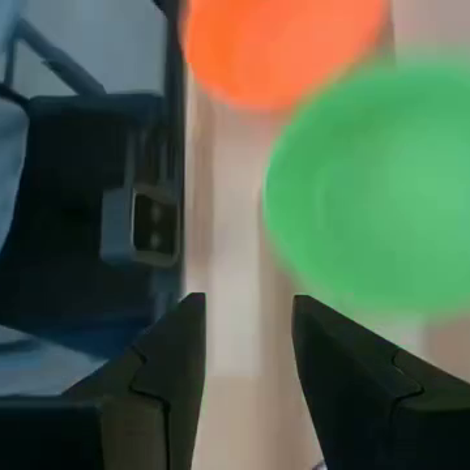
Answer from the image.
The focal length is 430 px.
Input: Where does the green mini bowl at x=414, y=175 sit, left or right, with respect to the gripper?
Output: right
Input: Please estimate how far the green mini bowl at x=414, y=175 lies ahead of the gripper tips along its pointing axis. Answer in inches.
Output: 4.8 in
